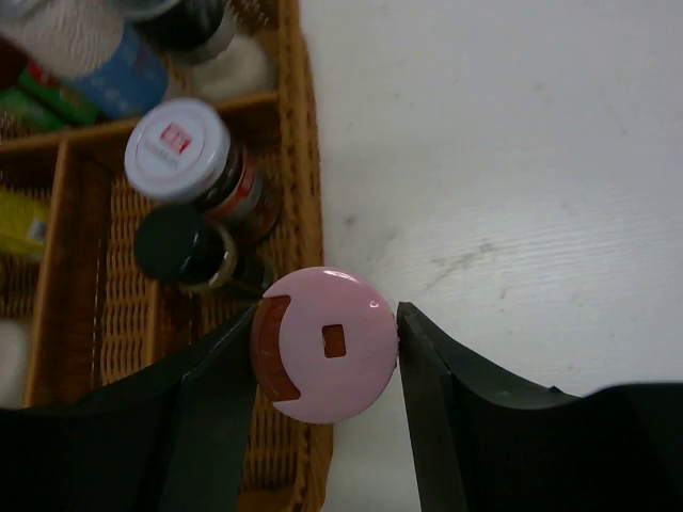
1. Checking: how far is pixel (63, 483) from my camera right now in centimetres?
4.7
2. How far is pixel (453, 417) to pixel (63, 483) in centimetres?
5.3
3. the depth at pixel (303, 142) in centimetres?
27.9
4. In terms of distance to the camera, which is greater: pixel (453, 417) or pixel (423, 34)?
pixel (423, 34)
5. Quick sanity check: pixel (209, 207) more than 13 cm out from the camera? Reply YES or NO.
YES
